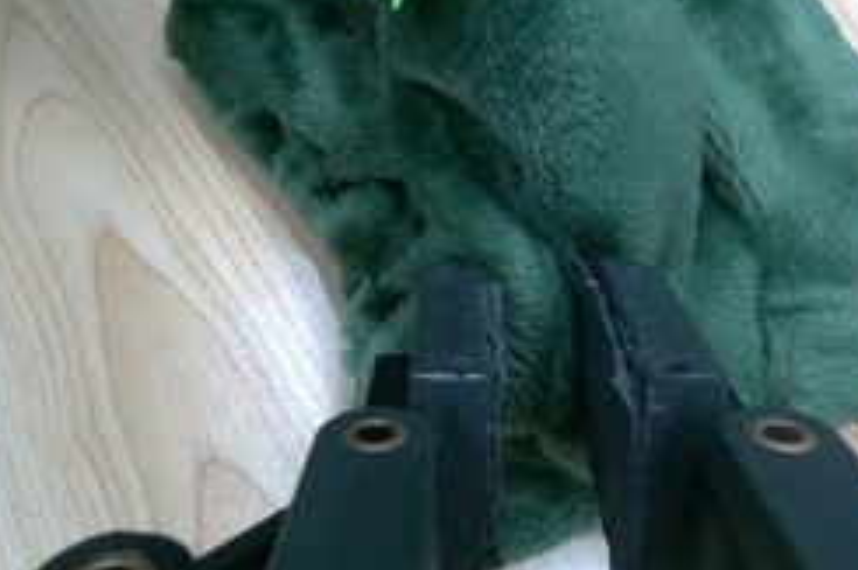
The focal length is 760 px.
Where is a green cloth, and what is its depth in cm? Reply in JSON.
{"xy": [611, 96], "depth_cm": 9.4}
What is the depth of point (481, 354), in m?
0.080
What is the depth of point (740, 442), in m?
0.068
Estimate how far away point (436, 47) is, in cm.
10.3
